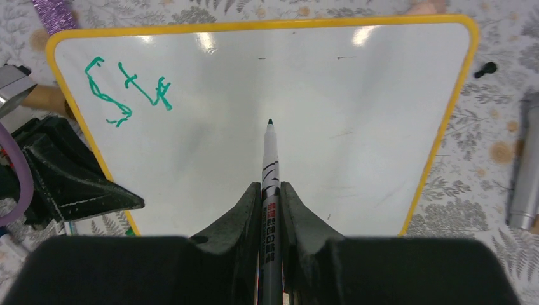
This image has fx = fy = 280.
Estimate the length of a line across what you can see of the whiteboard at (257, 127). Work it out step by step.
Physical span ≈ 34.9 cm
Edges: (83, 130), (444, 125)
Span in the image = √((444 − 83)² + (130 − 125)²) = 361 px
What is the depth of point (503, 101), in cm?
47.4
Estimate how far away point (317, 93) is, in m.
0.251
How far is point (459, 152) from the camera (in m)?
0.453
